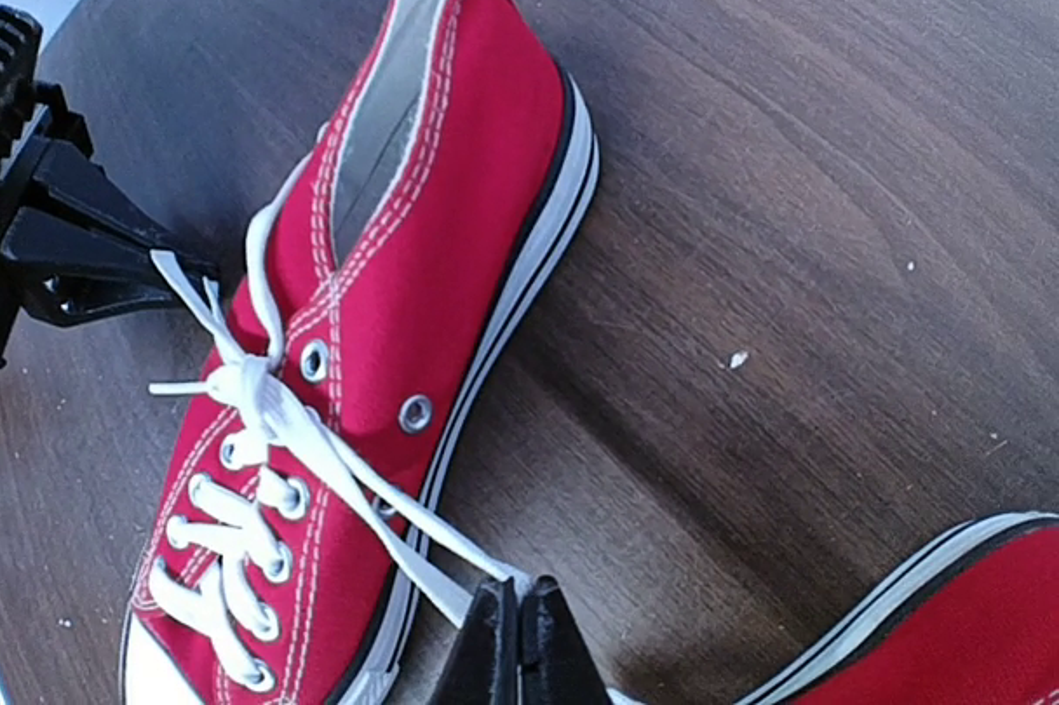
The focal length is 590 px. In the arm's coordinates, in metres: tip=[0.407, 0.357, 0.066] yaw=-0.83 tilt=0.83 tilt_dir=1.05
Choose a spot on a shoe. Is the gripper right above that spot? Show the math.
Shoe: pixel (403, 251)
Where the gripper would land: (584, 567)
Error right in the picture ≈ -0.019 m
Error up in the picture ≈ 0.065 m
Picture right, in the arm's axes = (cos(yaw), sin(yaw)) = (cos(-0.83), sin(-0.83)) = (0.675, -0.738)
Picture up, in the arm's axes = (-sin(yaw), cos(yaw)) = (0.738, 0.675)
Move = error right × picture right + error up × picture up = -0.019 × (0.675, -0.738) + 0.065 × (0.738, 0.675) = (0.035, 0.058) m
New position = tip + move = (0.407, 0.357) + (0.035, 0.058) = (0.442, 0.415) m
Distance to move = √(0.035² + 0.058²) = 0.068 m
Lined up (within 0.02 m)? 0.068 ≥ 0.02, so no
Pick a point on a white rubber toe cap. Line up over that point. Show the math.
White rubber toe cap: pixel (155, 679)
Where the gripper would land: (584, 567)
Error right in the picture ≈ -0.113 m
Error up in the picture ≈ -0.042 m
Picture right, in the arm's axes = (cos(yaw), sin(yaw)) = (cos(-0.83), sin(-0.83)) = (0.675, -0.738)
Picture up, in the arm's axes = (-sin(yaw), cos(yaw)) = (0.738, 0.675)
Move = error right × picture right + error up × picture up = -0.113 × (0.675, -0.738) + (-0.042) × (0.738, 0.675) = (-0.107, 0.055) m
New position = tip + move = (0.407, 0.357) + (-0.107, 0.055) = (0.300, 0.412) m
Distance to move = √((-0.107)² + 0.055²) = 0.120 m
Lined up already (within 0.02 m)? 0.120 ≥ 0.02, so no
